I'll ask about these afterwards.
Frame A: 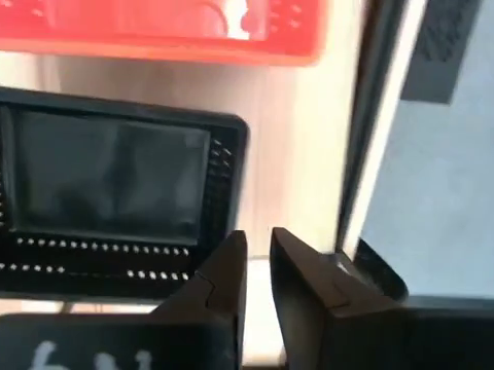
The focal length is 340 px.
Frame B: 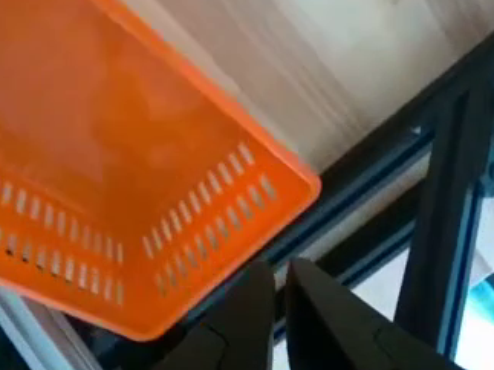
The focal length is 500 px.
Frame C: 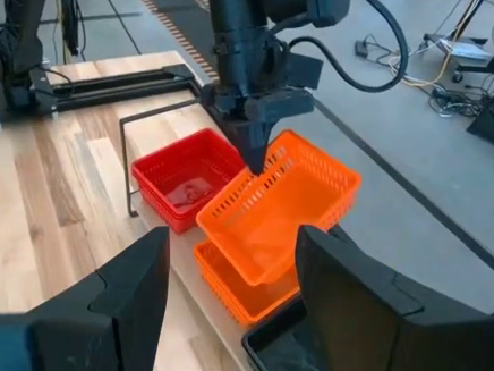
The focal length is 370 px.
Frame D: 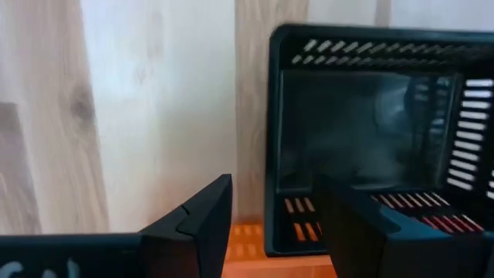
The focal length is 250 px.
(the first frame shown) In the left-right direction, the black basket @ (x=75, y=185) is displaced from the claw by 12.7 cm to the left.
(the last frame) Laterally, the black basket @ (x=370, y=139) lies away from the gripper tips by 7.6 cm to the right.
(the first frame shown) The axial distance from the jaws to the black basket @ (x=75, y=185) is 14.9 cm.
